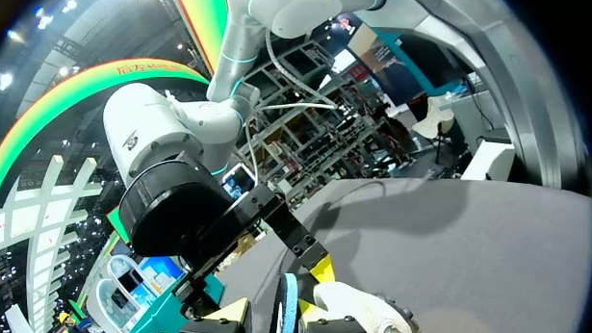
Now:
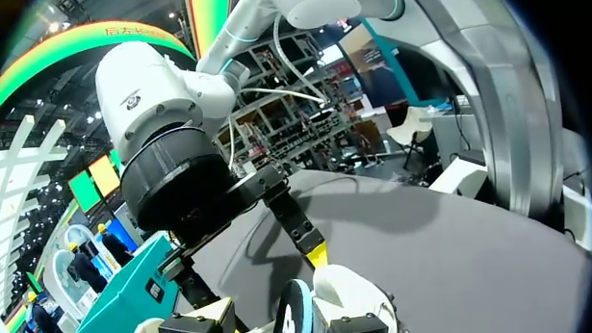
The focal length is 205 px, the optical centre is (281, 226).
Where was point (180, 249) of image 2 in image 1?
[189, 273]
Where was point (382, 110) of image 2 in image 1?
[405, 106]
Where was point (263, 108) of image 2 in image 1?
[288, 124]
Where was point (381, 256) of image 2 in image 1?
[409, 262]
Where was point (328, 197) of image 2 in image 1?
[356, 205]
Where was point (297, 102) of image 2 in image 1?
[321, 113]
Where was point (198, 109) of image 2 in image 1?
[194, 139]
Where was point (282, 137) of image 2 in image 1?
[312, 150]
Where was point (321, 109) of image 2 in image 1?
[346, 116]
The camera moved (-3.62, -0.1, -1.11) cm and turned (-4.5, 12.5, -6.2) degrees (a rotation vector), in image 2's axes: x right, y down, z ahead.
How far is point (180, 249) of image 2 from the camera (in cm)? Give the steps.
In image 1: (189, 273)
Lens distortion: too large to triangulate
Estimated depth ≈ 16.2 cm
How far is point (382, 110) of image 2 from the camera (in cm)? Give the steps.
In image 1: (405, 106)
Lens distortion: too large to triangulate
Estimated depth ≈ 379.2 cm
